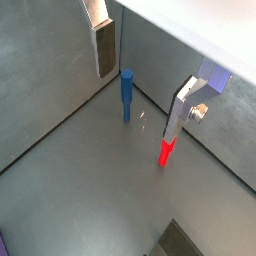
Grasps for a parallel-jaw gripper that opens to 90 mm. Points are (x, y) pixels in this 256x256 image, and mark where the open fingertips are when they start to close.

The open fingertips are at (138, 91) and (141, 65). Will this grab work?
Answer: No

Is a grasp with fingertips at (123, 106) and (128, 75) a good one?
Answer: Yes

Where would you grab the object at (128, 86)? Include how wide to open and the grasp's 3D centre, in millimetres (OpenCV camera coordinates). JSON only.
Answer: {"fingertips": [[115, 89], [137, 90]], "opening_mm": 44, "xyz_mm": [4, -59, 315]}

